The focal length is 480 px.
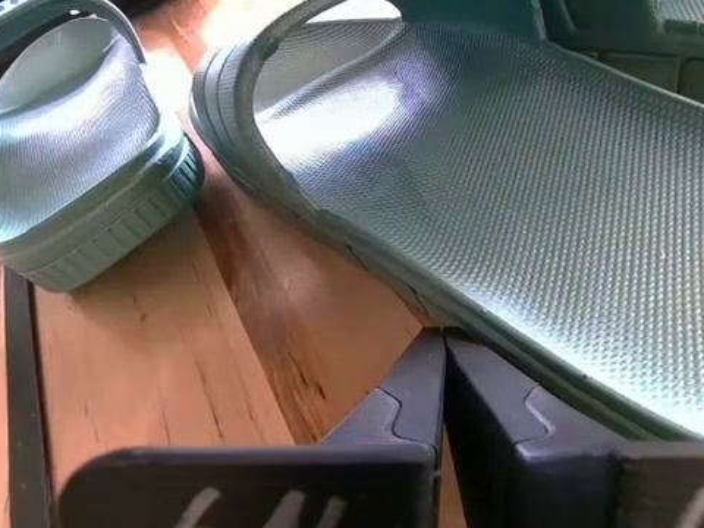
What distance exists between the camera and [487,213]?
121mm

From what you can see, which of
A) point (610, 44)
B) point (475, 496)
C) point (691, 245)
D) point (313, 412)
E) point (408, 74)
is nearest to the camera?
point (475, 496)

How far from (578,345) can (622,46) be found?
10.9cm

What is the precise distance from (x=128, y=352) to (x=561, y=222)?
0.14m

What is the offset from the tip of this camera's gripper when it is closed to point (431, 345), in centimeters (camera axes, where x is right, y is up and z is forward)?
(-0.5, 0.3, -1.7)

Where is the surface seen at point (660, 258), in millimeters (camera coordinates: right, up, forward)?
(70, 1, 101)

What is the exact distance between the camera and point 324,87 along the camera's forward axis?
7.07 inches

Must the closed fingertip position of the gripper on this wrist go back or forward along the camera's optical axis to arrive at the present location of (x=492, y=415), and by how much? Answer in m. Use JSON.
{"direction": "back", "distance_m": 0.043}

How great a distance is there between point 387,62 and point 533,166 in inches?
3.10

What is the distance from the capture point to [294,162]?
0.497 ft

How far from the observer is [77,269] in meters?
0.17

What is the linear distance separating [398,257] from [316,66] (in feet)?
0.34

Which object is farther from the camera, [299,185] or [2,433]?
[2,433]

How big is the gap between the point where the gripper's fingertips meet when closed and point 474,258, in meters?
0.02

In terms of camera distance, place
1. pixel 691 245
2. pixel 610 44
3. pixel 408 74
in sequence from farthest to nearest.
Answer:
pixel 408 74 → pixel 610 44 → pixel 691 245

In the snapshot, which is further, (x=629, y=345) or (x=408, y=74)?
(x=408, y=74)

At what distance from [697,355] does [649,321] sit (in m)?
0.01

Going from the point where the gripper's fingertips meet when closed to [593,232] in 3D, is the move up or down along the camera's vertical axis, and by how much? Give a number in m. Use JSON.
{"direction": "up", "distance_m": 0.027}

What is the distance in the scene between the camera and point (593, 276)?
10.3 cm

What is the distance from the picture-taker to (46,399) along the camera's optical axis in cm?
16.3

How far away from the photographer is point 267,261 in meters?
0.17

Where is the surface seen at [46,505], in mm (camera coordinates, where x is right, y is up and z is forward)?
(-83, -66, 136)

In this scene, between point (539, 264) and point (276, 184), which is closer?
point (539, 264)

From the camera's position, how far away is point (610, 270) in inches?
4.03

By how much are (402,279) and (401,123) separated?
61 millimetres

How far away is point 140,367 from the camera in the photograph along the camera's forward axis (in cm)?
15.7

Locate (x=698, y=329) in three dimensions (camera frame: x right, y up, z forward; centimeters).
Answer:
(7.1, -1.3, 9.0)
